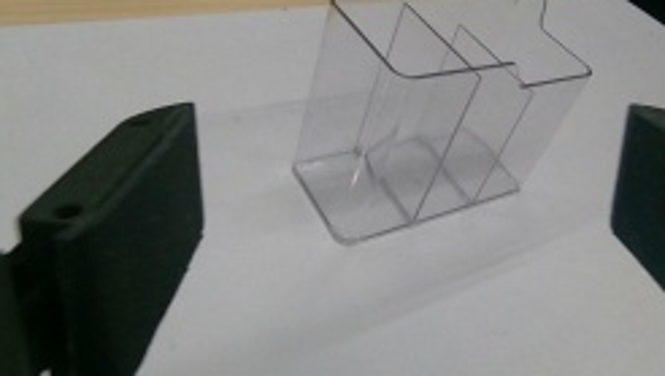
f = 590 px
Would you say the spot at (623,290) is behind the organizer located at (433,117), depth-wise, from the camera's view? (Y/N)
Y
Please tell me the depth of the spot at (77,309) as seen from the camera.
Looks like 2.8 inches.
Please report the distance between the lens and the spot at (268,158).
I'd say 12.5 inches.
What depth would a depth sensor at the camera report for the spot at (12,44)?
I'd say 13.3 inches.
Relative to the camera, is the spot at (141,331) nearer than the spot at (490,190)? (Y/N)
Y
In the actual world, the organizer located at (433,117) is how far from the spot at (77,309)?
Just about 7.6 inches.
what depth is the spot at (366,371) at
Depth: 9.6 inches.
